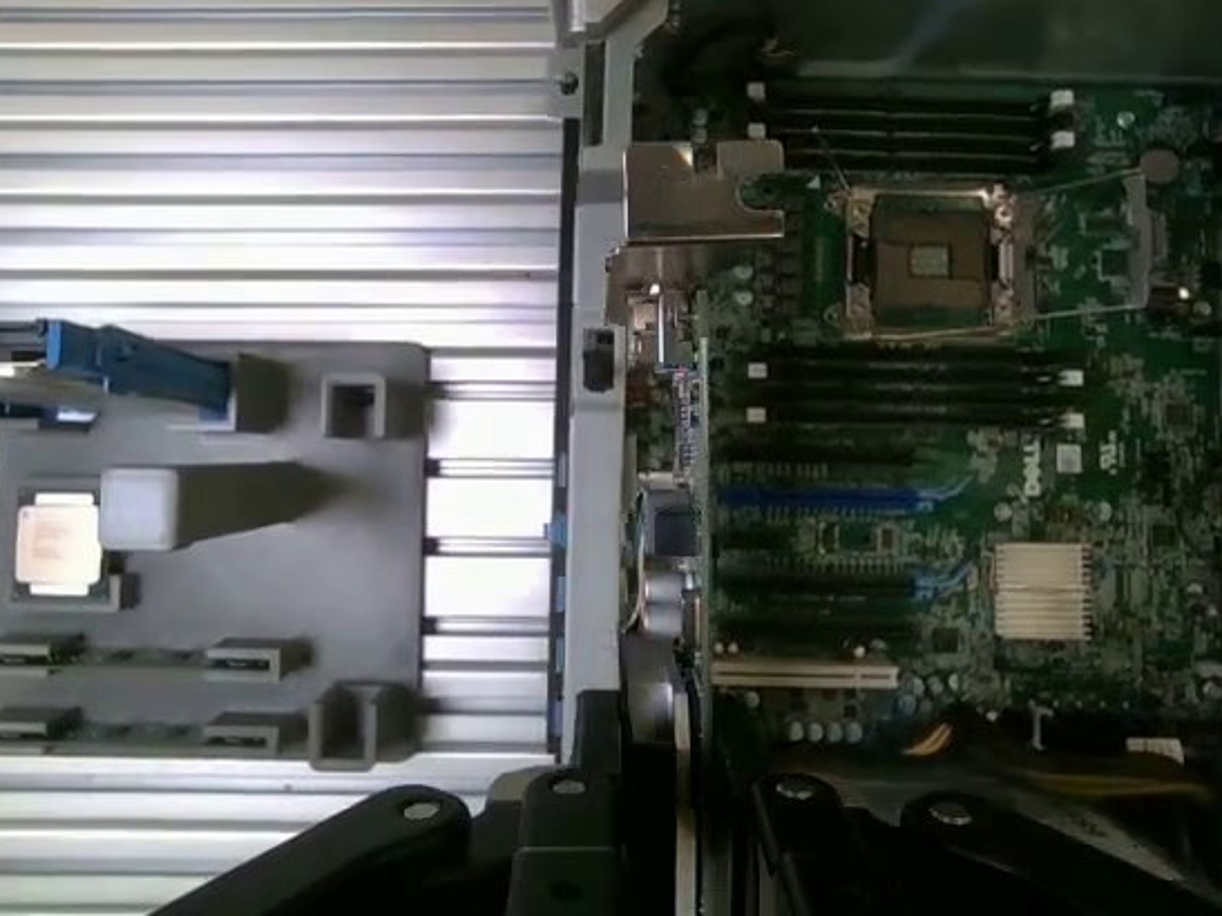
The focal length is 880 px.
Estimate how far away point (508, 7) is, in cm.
46.2
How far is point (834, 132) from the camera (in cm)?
42.9
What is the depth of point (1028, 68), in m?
0.419
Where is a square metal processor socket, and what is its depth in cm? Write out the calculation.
Pixel: (56, 526)
Edges: (60, 492), (60, 595)
Size in pixels = 595 − 492 = 103 px
Real size ≈ 5.0 cm
Depth = focal length × real size / size in pixels = 880 × 5.0 / 103 = 42.7 cm
